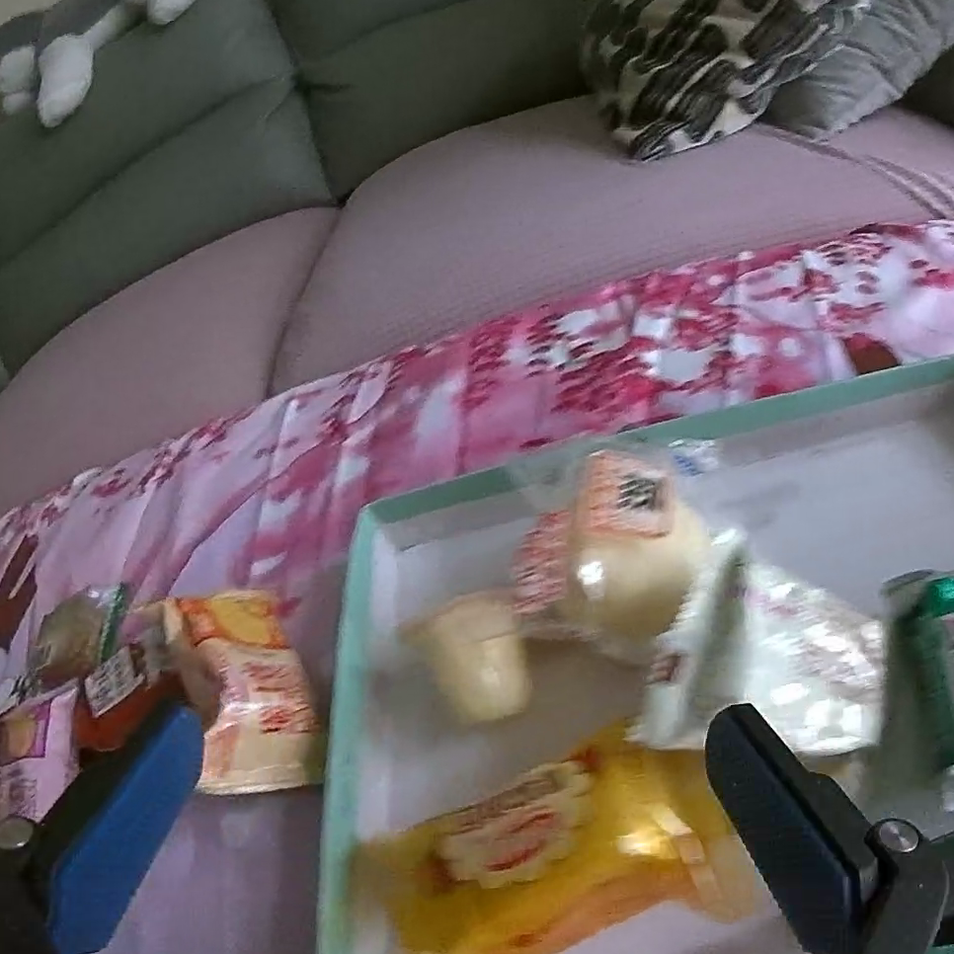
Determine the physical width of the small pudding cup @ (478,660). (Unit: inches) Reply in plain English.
A grasp on the small pudding cup @ (478,660) requires a jaw opening of about 1.2 in.
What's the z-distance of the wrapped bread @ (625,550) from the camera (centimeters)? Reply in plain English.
The wrapped bread @ (625,550) lies at roughly 17.3 cm from the camera.
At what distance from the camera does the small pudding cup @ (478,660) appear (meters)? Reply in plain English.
Measured from the camera, the small pudding cup @ (478,660) is 0.186 m away.
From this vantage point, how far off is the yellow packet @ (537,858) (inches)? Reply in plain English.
From where the picture was taken, the yellow packet @ (537,858) is about 4.8 in away.
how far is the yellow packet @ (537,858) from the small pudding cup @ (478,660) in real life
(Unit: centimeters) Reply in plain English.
As the crow flies, the small pudding cup @ (478,660) to the yellow packet @ (537,858) is 7.3 cm.
